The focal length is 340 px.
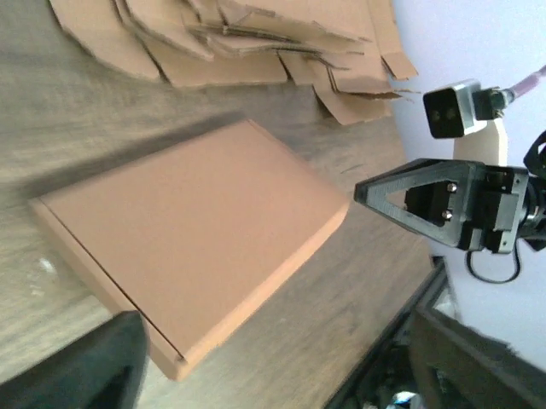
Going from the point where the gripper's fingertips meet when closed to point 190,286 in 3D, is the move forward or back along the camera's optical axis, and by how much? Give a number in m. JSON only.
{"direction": "forward", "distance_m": 0.093}

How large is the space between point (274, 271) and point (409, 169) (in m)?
0.14

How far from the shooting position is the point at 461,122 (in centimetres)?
25.4

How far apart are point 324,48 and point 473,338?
0.48 meters

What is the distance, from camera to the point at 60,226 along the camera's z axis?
193 millimetres

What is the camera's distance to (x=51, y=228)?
0.631 ft

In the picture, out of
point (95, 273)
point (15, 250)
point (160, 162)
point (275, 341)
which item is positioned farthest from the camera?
point (275, 341)

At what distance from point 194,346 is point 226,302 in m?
0.03

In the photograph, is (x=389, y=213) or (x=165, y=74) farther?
(x=165, y=74)

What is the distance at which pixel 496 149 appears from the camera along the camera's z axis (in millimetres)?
259

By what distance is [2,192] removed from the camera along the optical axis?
208mm

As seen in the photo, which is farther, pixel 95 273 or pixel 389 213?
pixel 389 213

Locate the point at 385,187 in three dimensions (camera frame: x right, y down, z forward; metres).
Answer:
(0.081, -0.015, 0.248)

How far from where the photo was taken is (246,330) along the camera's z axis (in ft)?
1.07

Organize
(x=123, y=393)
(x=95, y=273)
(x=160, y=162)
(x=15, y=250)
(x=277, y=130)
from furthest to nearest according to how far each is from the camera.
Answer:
(x=277, y=130)
(x=160, y=162)
(x=15, y=250)
(x=95, y=273)
(x=123, y=393)

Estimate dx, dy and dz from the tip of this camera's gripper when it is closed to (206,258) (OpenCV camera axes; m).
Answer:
(-0.043, -0.004, 0.108)

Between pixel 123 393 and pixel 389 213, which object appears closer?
pixel 123 393

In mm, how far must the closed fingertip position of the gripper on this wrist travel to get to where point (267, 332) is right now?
268

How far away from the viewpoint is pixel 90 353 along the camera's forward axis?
0.07 meters

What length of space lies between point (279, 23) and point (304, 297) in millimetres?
307

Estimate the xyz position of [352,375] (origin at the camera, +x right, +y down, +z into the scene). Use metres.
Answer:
(0.099, 0.219, 0.432)

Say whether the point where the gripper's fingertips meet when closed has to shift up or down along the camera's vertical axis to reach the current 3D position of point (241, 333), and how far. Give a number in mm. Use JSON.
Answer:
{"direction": "down", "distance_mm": 87}

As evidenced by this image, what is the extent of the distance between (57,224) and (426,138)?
66.6cm

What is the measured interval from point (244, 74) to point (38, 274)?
25.8 cm

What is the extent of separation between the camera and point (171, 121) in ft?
0.99

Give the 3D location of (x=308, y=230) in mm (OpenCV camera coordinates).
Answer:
(23, 17, 242)

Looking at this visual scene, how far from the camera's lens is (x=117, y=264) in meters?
0.19
